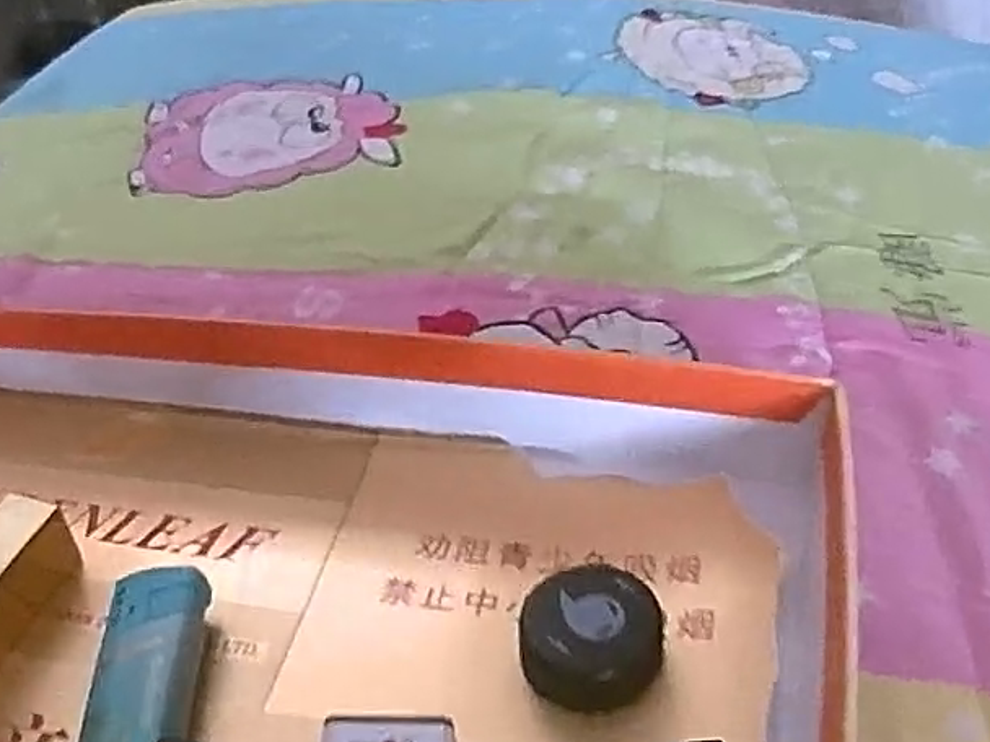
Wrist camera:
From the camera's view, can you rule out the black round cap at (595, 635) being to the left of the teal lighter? Yes.
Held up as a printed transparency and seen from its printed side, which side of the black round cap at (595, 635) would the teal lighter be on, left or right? Left.
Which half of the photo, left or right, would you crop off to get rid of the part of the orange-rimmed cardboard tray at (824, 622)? Right.
